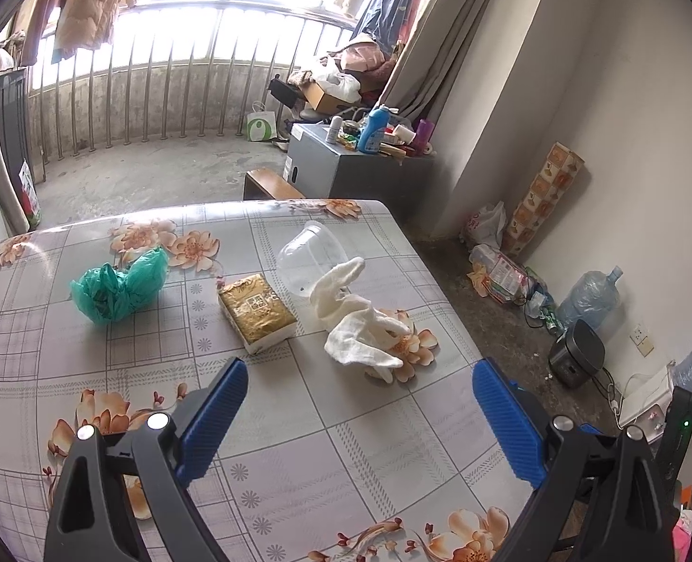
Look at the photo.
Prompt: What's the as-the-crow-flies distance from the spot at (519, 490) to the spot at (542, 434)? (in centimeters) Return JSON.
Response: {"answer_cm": 26.9}

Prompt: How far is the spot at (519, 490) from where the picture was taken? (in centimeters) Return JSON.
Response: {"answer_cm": 21.3}

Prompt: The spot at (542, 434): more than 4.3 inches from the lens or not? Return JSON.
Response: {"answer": false}

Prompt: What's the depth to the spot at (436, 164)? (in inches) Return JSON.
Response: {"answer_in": 52.9}

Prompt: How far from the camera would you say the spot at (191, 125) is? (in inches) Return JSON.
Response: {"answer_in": 66.7}

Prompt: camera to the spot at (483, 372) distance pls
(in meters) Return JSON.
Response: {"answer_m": 0.099}

